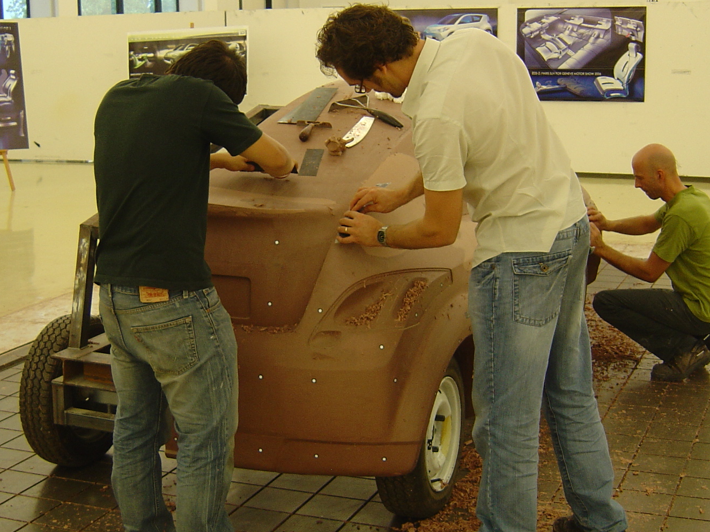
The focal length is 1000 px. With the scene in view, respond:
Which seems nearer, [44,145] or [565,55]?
[565,55]

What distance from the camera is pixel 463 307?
3413mm

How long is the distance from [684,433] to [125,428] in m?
2.31

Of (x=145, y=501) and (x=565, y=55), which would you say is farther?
(x=565, y=55)

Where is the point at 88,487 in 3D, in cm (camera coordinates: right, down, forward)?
(-98, 82, 366)

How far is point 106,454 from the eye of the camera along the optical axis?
401 centimetres

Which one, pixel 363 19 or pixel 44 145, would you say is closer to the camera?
pixel 363 19

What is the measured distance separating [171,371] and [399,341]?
73 cm

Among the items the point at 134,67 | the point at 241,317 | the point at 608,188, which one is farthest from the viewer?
the point at 134,67

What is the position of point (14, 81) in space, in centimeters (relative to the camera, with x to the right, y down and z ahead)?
(-438, -238, 1279)

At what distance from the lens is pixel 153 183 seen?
265 cm

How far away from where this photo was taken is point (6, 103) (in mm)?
12640

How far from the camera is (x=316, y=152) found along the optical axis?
11.3 feet

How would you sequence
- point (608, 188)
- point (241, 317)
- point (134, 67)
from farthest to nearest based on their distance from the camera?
point (134, 67)
point (608, 188)
point (241, 317)

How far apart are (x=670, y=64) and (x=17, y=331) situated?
355 inches

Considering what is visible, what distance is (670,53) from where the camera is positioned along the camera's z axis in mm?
12078

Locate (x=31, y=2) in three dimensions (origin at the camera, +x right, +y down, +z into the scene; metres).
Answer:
(-6.54, -5.33, 20.10)

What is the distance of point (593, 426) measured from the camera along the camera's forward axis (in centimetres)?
312

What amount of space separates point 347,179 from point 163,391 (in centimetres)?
93

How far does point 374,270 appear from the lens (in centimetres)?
317

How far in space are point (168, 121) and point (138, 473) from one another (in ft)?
3.44

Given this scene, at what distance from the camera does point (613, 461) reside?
382 cm

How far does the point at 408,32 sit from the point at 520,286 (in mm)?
759
